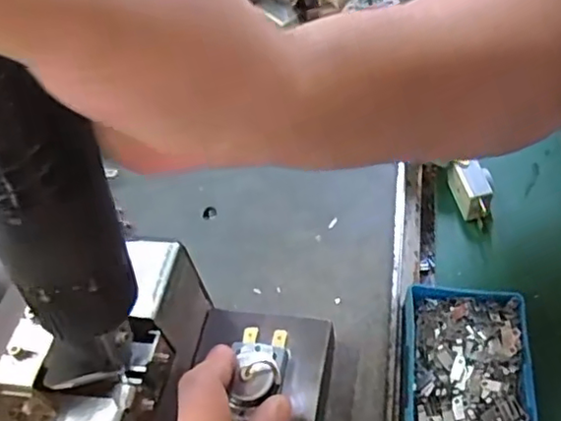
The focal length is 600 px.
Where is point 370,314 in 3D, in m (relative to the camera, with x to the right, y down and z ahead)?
(0.052, 0.060, 0.340)

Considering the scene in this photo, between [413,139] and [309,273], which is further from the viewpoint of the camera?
[309,273]

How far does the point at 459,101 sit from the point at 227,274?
18.0 centimetres

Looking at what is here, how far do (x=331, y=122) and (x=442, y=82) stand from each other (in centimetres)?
5.7

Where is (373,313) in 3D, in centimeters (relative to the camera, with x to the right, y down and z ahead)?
(5.4, 5.9, 34.0)

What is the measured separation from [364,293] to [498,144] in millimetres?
119

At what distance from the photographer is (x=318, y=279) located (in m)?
0.354

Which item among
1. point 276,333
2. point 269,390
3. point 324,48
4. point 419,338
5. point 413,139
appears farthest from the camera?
point 419,338

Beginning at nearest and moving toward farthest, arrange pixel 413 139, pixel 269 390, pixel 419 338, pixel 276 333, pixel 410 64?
pixel 410 64 → pixel 413 139 → pixel 269 390 → pixel 276 333 → pixel 419 338

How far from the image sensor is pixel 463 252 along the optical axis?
1.286 ft

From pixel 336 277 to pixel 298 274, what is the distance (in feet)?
0.073

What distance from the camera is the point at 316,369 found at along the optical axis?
0.297 metres

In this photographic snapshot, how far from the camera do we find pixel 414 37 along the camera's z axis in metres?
0.219

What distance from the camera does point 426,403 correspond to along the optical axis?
321mm

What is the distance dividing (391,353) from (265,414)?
9.4 cm

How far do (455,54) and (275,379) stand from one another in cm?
16.6

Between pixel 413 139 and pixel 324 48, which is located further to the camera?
pixel 413 139

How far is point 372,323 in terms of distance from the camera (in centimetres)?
33.6

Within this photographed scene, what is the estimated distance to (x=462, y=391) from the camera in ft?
1.061

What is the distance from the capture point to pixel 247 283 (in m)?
0.355

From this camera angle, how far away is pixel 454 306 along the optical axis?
34.9cm

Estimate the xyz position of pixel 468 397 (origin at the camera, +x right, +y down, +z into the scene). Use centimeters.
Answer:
(10.5, 10.5, 32.1)

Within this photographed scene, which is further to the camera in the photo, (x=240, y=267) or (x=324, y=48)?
(x=240, y=267)
